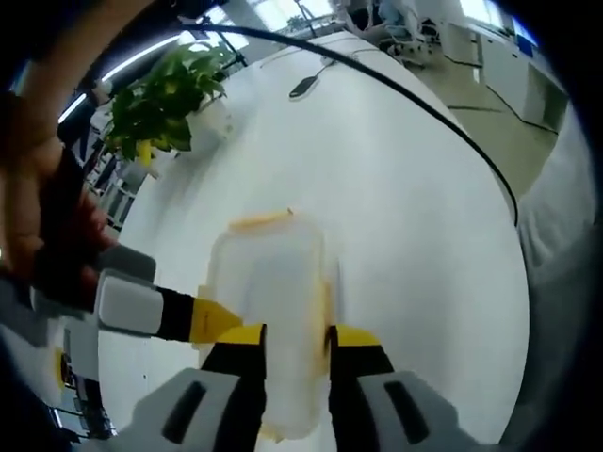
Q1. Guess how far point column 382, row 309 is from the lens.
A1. approx. 15.8 centimetres

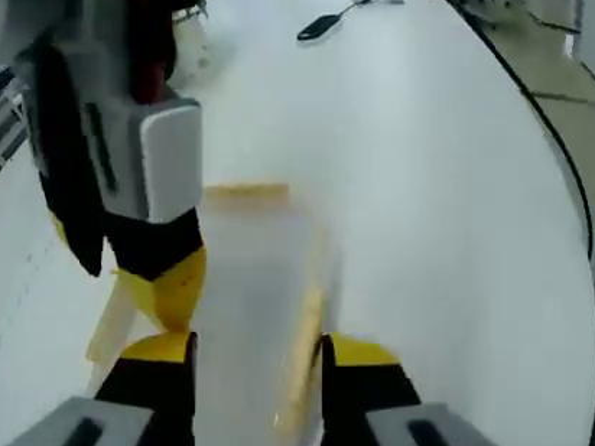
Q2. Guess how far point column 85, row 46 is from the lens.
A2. approx. 4.2 centimetres

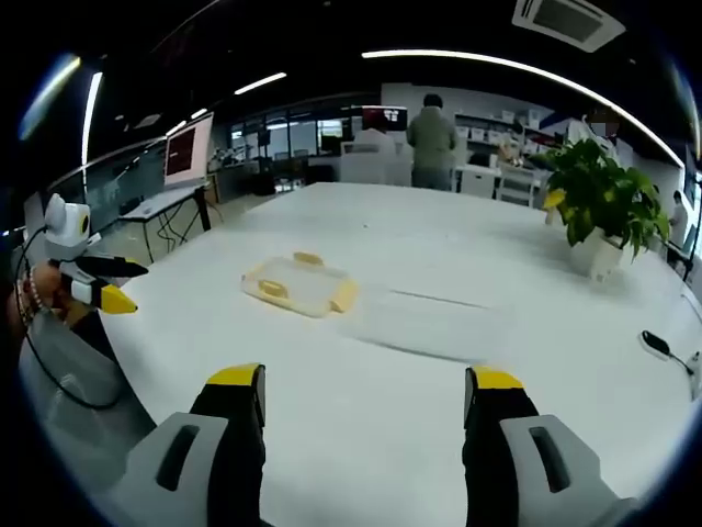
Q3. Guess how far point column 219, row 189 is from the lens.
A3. approx. 416.3 centimetres

